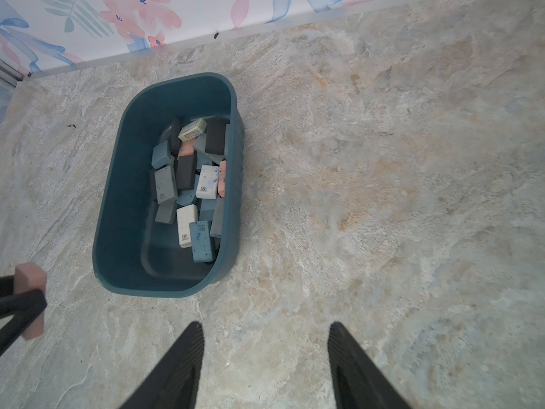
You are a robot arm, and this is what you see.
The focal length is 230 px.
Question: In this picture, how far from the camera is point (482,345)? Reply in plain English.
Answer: In camera coordinates, point (482,345) has a depth of 20.5 centimeters.

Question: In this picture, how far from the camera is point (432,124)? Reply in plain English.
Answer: In camera coordinates, point (432,124) has a depth of 26.5 centimeters.

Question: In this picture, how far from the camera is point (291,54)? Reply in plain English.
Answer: In camera coordinates, point (291,54) has a depth of 34.1 centimeters.

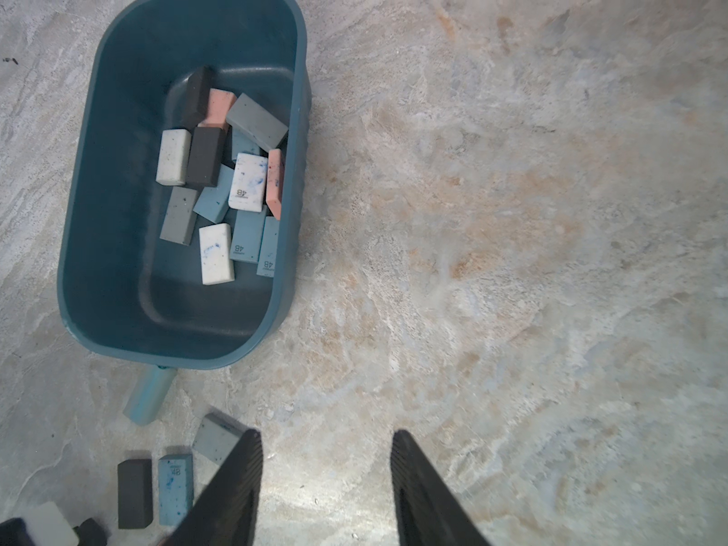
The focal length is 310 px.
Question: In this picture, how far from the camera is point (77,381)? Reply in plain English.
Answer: In camera coordinates, point (77,381) has a depth of 24.6 centimeters.

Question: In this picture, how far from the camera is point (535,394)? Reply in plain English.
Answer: In camera coordinates, point (535,394) has a depth of 22.0 centimeters.

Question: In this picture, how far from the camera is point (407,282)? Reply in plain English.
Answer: In camera coordinates, point (407,282) has a depth of 23.5 centimeters.

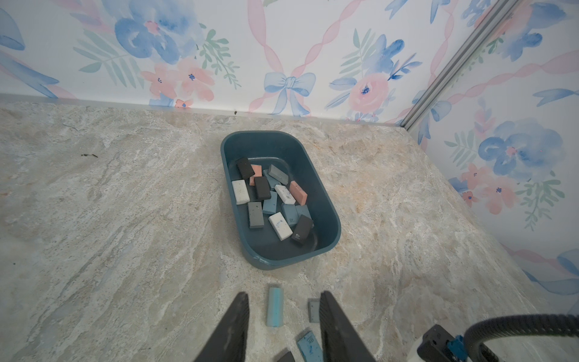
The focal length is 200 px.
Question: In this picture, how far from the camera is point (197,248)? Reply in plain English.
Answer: In camera coordinates, point (197,248) has a depth of 30.7 centimeters.

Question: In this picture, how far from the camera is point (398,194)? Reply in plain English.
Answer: In camera coordinates, point (398,194) has a depth of 51.8 centimeters.

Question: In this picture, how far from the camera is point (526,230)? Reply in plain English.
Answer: In camera coordinates, point (526,230) has a depth of 52.0 centimeters.

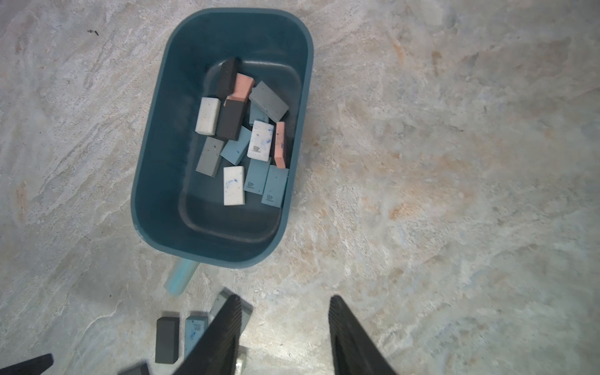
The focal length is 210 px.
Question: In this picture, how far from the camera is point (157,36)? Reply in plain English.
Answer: In camera coordinates, point (157,36) has a depth of 31.6 centimeters.

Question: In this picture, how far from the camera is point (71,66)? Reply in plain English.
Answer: In camera coordinates, point (71,66) has a depth of 33.6 centimeters.

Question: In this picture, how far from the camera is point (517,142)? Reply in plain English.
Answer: In camera coordinates, point (517,142) has a depth of 22.8 centimeters.

